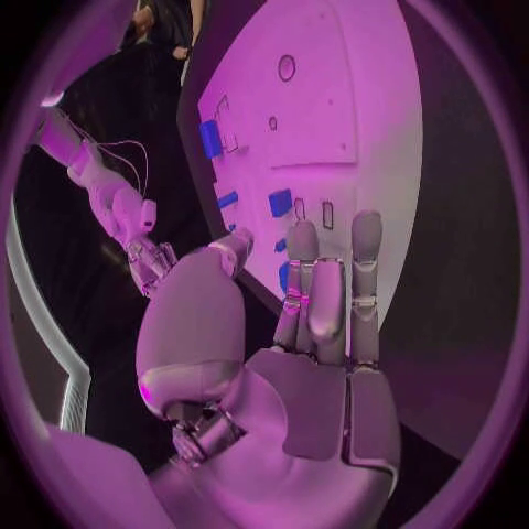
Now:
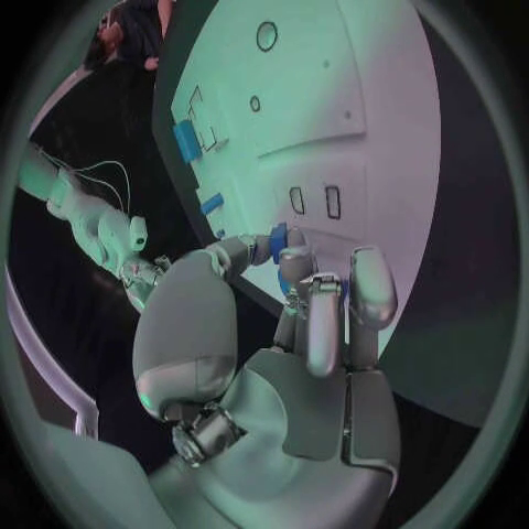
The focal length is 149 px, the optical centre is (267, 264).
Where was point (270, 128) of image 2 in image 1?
[283, 146]
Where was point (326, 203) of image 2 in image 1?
[322, 215]
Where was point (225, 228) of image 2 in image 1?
[237, 223]
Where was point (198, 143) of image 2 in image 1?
[221, 144]
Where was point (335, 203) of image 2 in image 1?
[329, 216]
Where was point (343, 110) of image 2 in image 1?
[340, 142]
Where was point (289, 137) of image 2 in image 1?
[297, 157]
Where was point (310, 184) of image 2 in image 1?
[311, 198]
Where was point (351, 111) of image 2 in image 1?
[346, 144]
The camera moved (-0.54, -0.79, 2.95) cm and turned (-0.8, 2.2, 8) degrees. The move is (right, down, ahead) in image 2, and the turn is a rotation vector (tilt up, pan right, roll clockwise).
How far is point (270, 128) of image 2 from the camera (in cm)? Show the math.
Match in image 1: (283, 146)
Lens distortion: too large to triangulate
Depth by eye ≈ 11.6 cm
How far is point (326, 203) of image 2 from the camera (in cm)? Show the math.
Match in image 1: (322, 215)
Lens distortion: too large to triangulate
Depth by eye ≈ 12.4 cm
